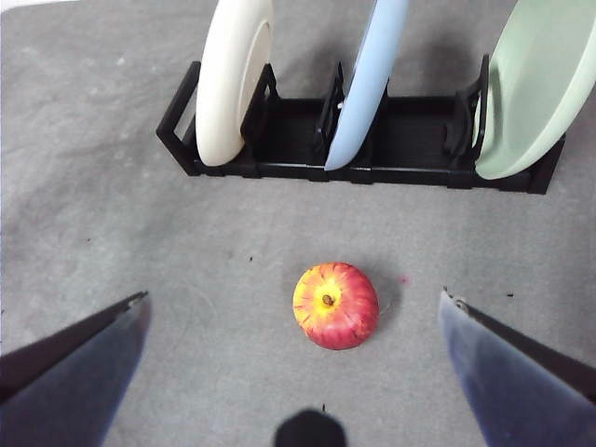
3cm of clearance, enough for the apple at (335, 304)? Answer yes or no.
No.
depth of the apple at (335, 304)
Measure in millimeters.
337mm.
